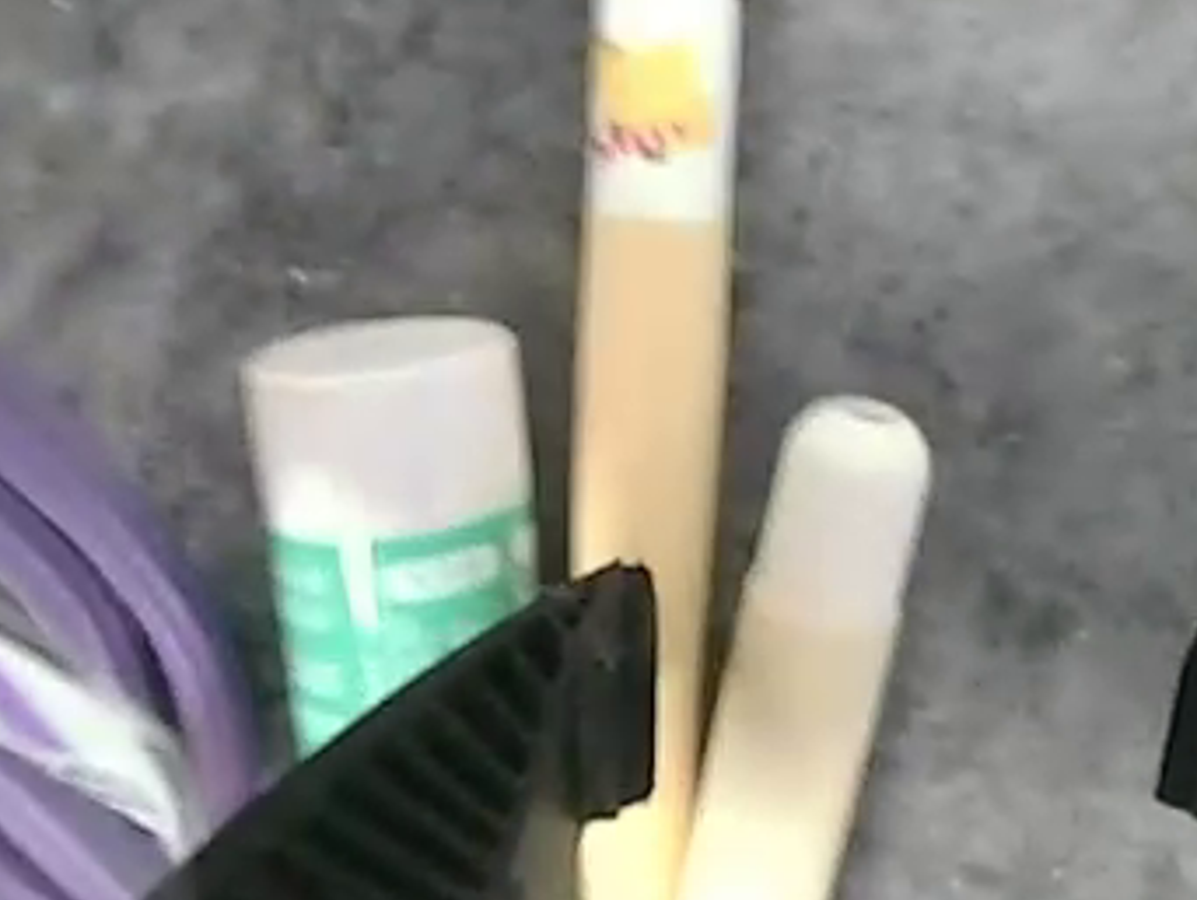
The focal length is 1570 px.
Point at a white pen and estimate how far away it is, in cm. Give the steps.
Pixel: (817, 576)
Edge pixels: (697, 789), (851, 823)
Span in pixels = √((851 − 697)² + (823 − 789)²) = 158 px
True span ≈ 1.3 cm
Depth = focal length × true span ÷ span in pixels = 1570 × 1.3 ÷ 158 = 12.9 cm
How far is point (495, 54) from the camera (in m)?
0.129
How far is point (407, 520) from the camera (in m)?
0.122
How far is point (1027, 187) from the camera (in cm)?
12.8
